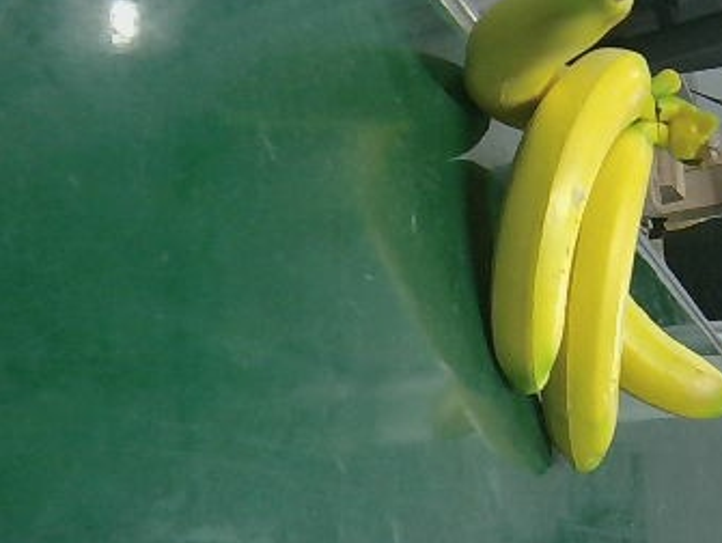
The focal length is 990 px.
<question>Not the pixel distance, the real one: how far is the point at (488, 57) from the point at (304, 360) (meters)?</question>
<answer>0.212</answer>
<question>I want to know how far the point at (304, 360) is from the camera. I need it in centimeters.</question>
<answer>29.6</answer>
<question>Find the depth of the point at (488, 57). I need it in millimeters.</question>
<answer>453</answer>
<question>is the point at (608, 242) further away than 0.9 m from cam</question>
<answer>No</answer>
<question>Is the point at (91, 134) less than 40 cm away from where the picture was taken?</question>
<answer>Yes</answer>
